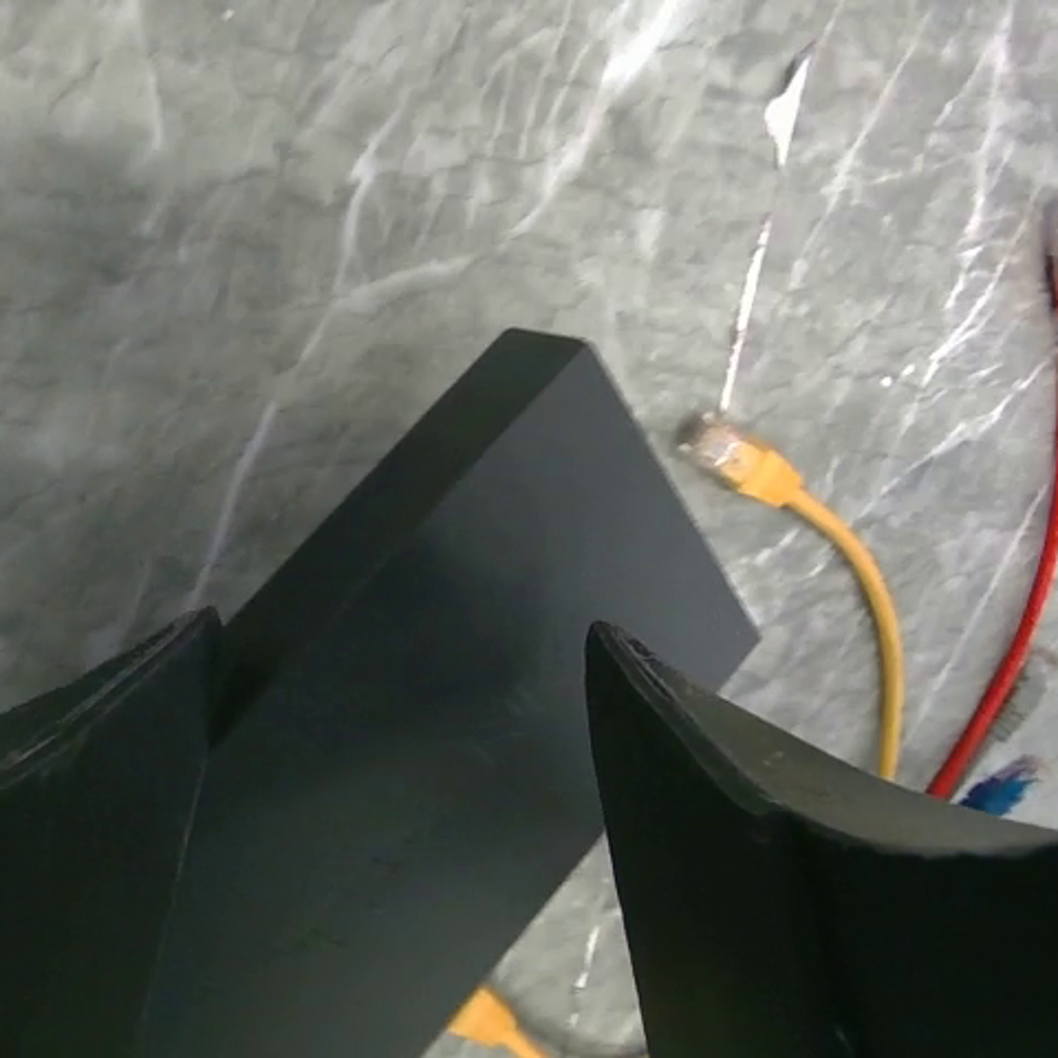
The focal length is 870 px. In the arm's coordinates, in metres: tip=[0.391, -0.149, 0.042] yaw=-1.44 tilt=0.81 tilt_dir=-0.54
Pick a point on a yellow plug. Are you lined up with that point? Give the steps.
Yellow plug: pixel (486, 1023)
Going straight down, the gripper lands at: (388, 628)
Gap right in the image: about 0.034 m
Gap up in the image: about -0.117 m
Image right, in the arm's axes = (cos(yaw), sin(yaw)) = (cos(-1.44), sin(-1.44)) = (0.130, -0.991)
Image up, in the arm's axes = (-sin(yaw), cos(yaw)) = (0.991, 0.130)
Move = gap right * image right + gap up * image up = 0.034 * (0.130, -0.991) + (-0.117) * (0.991, 0.130) = (-0.112, -0.049) m
New position = tip + move = (0.391, -0.149) + (-0.112, -0.049) = (0.279, -0.198) m
Length of the move = sqrt((-0.112)^2 + (-0.049)^2) = 0.122 m
Lined up (within 0.02 m)? 0.122 >= 0.02, so no
